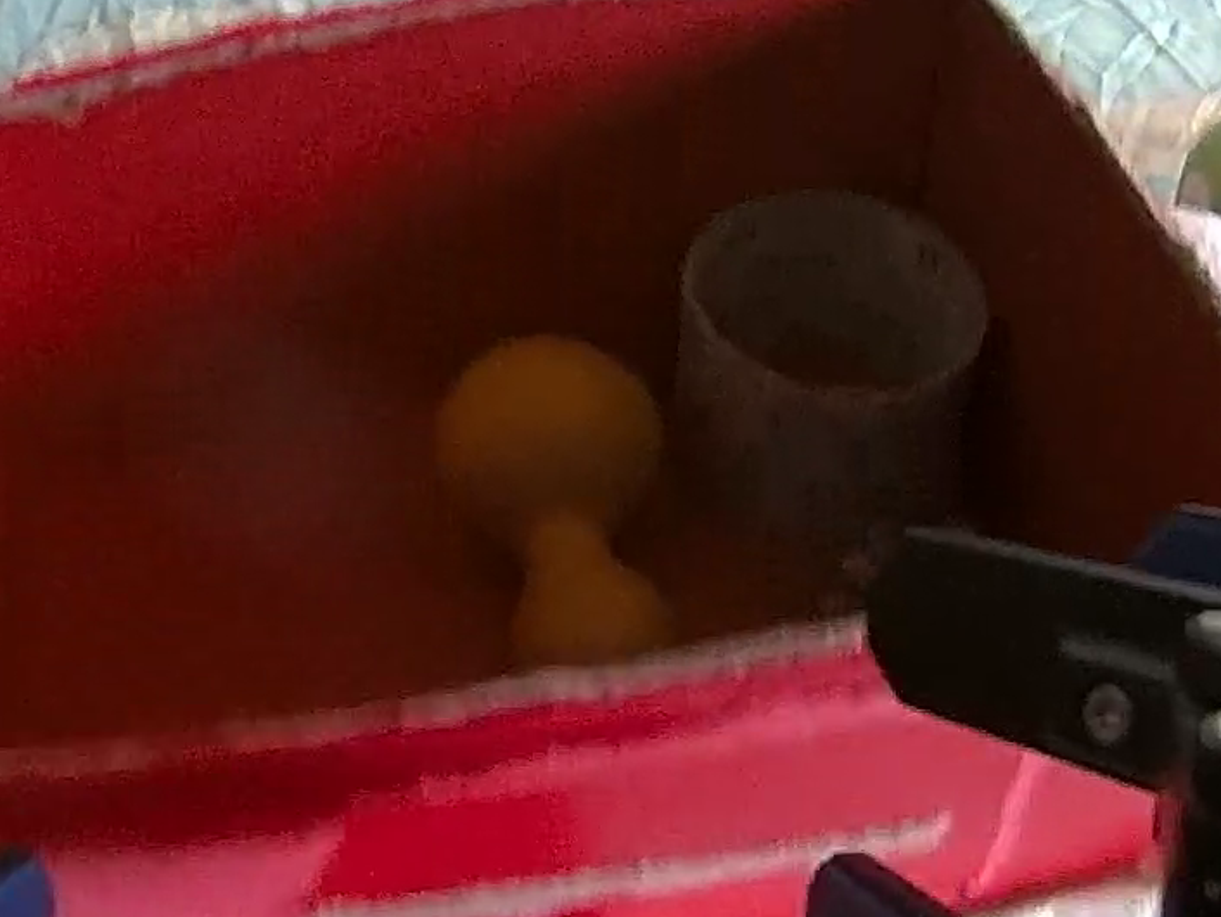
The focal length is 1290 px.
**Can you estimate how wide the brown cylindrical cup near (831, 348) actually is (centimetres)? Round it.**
7

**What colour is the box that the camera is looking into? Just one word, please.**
Red

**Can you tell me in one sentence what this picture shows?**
A blurry view into a shadowy red box holding a yellow-orange object with two rounded ends and a greyish open cylinder, with dark gripper parts at the edge of the picture.

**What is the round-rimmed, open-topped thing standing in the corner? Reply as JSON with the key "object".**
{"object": "cylindrical cup or tube"}

